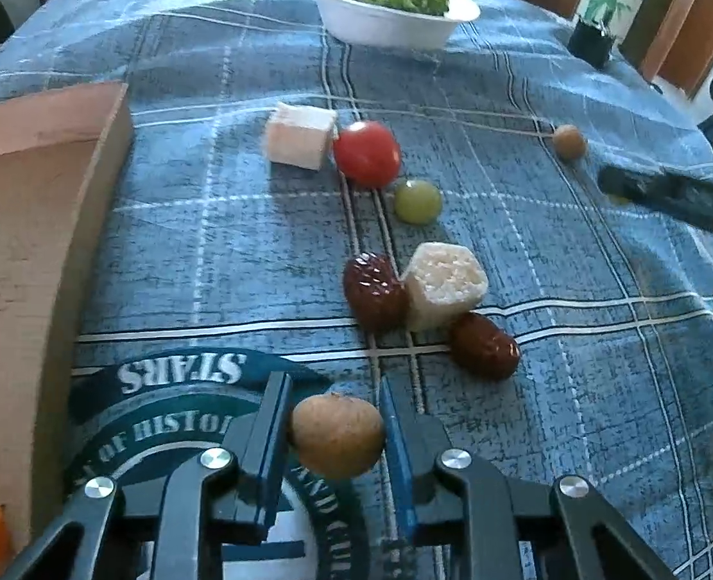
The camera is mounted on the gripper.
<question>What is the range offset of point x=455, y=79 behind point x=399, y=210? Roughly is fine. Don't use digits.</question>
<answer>Three inches.</answer>
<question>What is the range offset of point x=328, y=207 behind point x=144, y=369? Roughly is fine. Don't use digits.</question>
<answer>Two inches.</answer>
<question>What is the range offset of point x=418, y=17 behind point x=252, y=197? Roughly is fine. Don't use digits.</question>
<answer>Two inches.</answer>
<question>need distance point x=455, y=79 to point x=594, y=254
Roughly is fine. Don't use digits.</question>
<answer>Seven inches.</answer>
